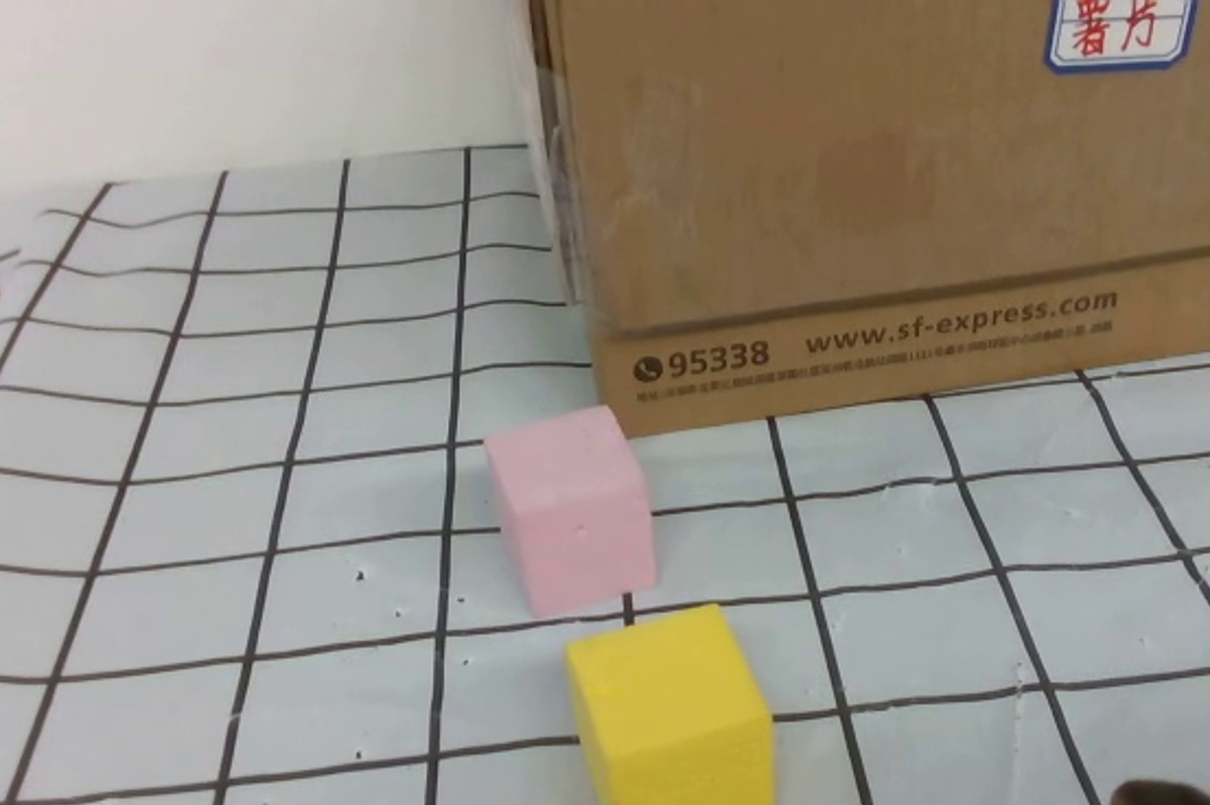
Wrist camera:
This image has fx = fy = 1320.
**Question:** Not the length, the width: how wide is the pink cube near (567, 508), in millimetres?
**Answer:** 37 millimetres

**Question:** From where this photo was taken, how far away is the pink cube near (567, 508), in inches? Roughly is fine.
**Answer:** 13 inches

